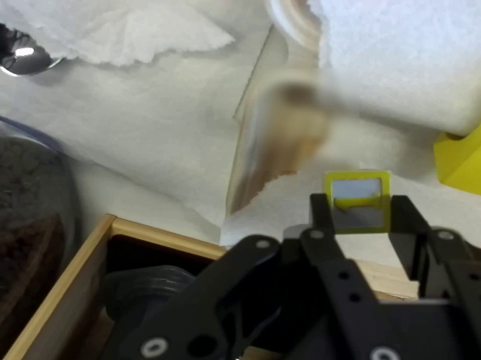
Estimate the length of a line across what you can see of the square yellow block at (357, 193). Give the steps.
Real span ~ 2.9 cm
Opposite edges: (356, 171), (359, 233)
Span in the image = sqrt((359 - 356)**2 + (233 - 171)**2) = 62 px
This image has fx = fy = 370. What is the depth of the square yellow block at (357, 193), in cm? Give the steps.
Depth = focal length * real span / span in the image = 370 * 2.9 / 62 = 17.3 cm
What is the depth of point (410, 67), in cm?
15.6
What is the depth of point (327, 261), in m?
0.104
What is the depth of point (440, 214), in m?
0.232
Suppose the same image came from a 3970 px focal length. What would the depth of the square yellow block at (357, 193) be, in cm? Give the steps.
Depth = focal length * real span / span in the image = 3970 * 2.9 / 62 = 185.7 cm
